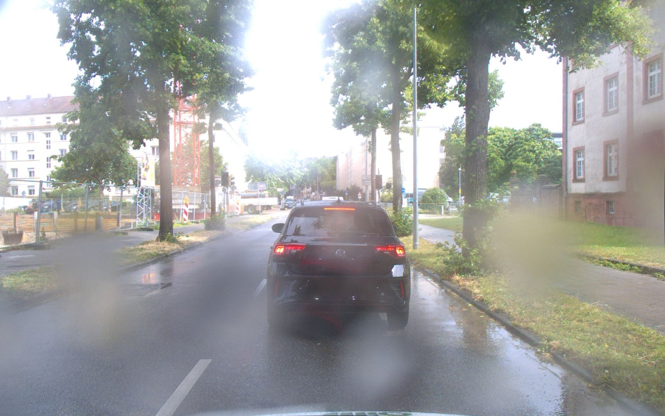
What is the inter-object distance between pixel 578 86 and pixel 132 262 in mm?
28855

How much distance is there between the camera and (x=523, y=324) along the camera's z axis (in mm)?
6888

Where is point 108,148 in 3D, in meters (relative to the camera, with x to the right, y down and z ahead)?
(-6.86, -1.60, 16.75)

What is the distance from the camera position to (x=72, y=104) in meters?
18.8

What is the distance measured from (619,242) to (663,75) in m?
12.8

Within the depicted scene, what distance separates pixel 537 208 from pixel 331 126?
16.7m

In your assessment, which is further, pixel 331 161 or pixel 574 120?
pixel 331 161

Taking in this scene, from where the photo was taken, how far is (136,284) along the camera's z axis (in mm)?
10896

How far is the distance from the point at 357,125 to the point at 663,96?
1632cm

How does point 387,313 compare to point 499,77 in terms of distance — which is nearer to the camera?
point 387,313

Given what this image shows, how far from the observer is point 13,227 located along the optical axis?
14.3 m

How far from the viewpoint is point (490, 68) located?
11473 millimetres

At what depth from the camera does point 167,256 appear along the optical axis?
1659 cm

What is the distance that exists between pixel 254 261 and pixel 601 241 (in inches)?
540

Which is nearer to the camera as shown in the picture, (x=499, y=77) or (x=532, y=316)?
(x=532, y=316)

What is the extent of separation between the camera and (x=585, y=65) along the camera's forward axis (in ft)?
44.3

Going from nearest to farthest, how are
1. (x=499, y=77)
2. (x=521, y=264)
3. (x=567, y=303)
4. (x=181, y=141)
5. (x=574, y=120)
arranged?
1. (x=567, y=303)
2. (x=521, y=264)
3. (x=499, y=77)
4. (x=574, y=120)
5. (x=181, y=141)

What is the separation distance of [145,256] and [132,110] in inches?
213

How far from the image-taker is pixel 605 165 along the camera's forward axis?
30.5 meters

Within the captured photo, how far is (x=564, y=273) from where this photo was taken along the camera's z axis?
11270 millimetres

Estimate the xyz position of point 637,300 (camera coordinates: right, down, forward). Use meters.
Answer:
(4.36, 1.34, 8.15)

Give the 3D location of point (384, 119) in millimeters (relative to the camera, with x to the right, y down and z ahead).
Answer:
(2913, -5050, 34916)

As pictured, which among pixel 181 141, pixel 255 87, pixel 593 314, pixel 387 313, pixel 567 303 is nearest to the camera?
pixel 387 313
